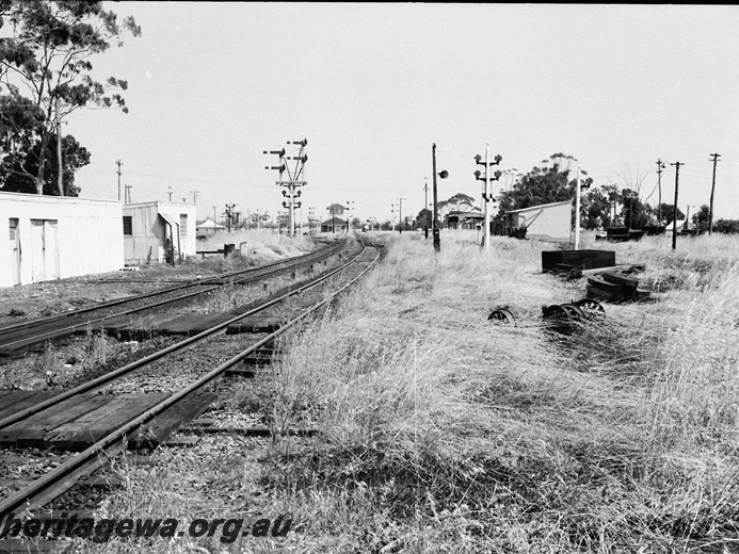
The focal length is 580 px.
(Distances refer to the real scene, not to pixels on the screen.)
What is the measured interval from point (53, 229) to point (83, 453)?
1818 cm

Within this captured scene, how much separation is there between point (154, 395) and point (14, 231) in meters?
14.9

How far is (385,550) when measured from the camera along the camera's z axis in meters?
2.91

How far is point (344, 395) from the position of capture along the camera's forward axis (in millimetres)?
4624

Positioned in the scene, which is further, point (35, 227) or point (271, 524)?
point (35, 227)

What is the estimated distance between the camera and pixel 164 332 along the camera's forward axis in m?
9.87

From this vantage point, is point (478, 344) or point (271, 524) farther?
point (478, 344)

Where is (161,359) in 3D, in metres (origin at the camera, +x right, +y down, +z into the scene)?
(-2.84, 1.13, 7.88)

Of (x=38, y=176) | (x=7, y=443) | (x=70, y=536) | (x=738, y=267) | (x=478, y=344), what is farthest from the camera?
(x=38, y=176)

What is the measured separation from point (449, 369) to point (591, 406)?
1199 mm

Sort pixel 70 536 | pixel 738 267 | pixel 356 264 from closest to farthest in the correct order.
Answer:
pixel 70 536 < pixel 738 267 < pixel 356 264

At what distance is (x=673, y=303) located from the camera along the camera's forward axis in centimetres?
859

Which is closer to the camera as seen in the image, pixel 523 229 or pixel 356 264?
pixel 356 264

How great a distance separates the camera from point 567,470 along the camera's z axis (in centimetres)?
346

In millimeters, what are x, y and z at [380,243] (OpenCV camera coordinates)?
(1085, -3434, 59290)

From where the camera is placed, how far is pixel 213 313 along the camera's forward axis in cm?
1212

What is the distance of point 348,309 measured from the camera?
419 inches

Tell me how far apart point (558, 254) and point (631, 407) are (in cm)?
1293

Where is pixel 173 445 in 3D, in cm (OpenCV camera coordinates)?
(-154, 133, 455)

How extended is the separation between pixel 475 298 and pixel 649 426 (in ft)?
24.7

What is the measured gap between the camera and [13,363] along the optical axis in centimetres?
766

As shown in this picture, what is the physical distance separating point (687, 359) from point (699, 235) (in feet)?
141

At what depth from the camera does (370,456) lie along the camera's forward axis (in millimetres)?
3777
